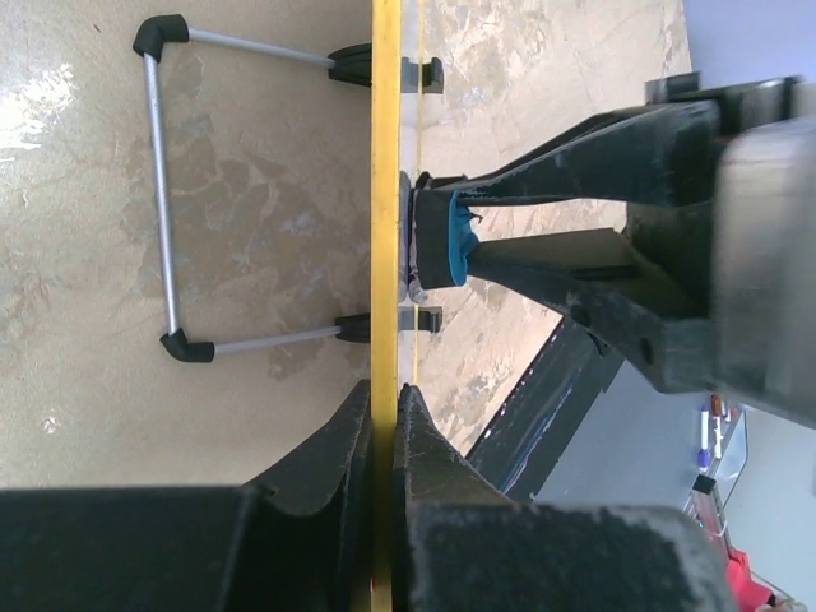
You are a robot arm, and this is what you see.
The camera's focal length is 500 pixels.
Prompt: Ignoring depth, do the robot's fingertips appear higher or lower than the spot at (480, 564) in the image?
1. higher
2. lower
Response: 1.

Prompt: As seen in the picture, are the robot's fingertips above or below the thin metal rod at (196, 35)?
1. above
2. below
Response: 2.

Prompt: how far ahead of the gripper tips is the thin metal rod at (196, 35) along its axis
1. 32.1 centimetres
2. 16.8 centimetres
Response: 2.

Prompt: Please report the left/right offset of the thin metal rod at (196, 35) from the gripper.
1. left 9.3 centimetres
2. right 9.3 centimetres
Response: 1.

